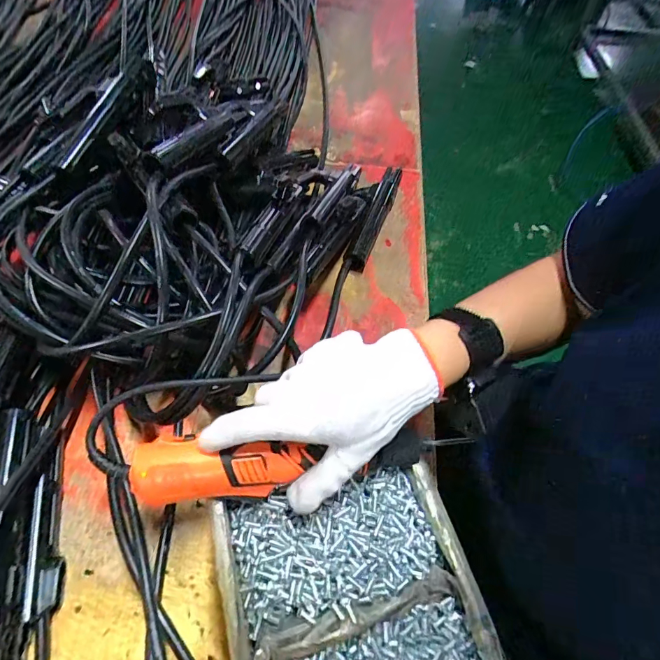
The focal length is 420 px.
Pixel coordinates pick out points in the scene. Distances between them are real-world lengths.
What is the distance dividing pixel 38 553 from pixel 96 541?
1.68 inches

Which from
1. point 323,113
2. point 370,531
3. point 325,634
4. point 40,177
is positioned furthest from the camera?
point 323,113

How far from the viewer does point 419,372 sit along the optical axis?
1.016 ft

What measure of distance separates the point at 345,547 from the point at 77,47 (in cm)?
97.5

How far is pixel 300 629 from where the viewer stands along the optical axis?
0.31m

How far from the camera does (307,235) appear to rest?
0.50m

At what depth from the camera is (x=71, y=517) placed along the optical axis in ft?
1.25

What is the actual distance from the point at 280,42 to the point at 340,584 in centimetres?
103.0

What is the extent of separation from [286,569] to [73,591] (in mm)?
182

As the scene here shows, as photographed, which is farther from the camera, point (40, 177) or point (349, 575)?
point (40, 177)

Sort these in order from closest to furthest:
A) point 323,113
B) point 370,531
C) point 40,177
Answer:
point 370,531
point 40,177
point 323,113

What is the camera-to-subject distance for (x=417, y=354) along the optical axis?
316 millimetres

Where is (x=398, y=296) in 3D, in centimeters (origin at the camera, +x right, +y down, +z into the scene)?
(8.7, -4.2, 53.9)

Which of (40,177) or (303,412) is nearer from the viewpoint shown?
(303,412)

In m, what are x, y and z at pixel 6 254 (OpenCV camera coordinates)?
(-0.337, -0.079, 0.440)

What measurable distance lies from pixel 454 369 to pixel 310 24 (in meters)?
0.93

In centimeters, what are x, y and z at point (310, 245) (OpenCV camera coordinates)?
(-2.3, -9.9, 49.9)

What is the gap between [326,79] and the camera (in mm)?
811

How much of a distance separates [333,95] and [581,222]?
597 millimetres

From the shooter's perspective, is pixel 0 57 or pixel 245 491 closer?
pixel 245 491

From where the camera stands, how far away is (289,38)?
0.91 metres

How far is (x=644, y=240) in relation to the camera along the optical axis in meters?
0.33

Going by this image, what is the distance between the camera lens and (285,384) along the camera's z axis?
32.6 centimetres
